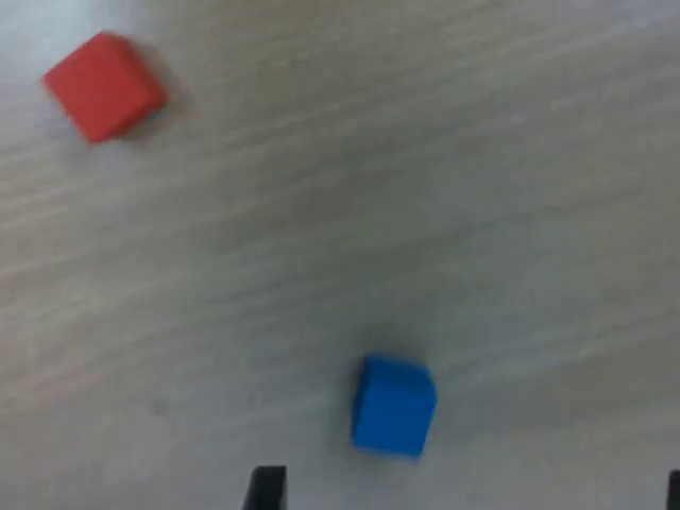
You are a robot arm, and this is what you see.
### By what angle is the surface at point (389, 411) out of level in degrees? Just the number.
2

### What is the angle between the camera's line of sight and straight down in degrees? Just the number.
14

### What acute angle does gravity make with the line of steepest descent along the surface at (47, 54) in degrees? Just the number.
90

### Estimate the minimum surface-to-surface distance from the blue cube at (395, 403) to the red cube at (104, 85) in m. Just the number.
0.12

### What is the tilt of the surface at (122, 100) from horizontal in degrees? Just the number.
4

